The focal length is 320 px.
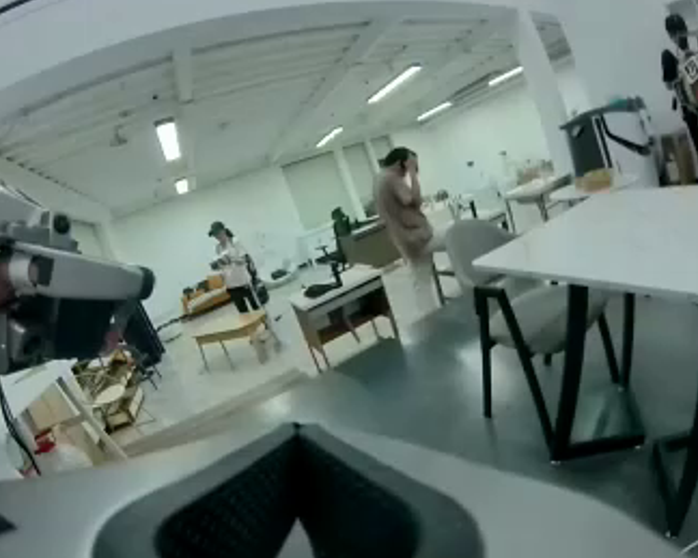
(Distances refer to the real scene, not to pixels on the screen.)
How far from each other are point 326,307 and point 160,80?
2459mm

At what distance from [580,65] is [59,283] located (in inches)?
191.21

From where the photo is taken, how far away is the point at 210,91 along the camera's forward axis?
9.415 ft

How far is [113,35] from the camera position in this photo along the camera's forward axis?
4.218 ft

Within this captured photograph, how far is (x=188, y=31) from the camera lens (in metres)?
1.53

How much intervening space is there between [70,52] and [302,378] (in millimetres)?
2785

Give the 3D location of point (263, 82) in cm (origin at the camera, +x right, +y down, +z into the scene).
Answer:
(-91.8, -222.5, 321.5)

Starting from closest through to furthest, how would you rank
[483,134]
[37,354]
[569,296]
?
[37,354] → [569,296] → [483,134]

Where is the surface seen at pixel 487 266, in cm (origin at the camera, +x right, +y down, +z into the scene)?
(34.3, -3.0, 78.3)

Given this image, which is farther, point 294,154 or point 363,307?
point 294,154

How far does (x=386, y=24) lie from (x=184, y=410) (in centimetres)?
405.3

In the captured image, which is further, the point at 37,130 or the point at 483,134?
the point at 483,134

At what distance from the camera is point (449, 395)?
60.12 inches

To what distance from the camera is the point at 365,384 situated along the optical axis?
6.099ft

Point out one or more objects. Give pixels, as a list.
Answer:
- table [688,242]

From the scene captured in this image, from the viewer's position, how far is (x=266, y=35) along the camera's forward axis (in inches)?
91.73

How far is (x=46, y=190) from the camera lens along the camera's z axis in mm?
2782

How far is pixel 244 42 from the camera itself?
228.0 centimetres
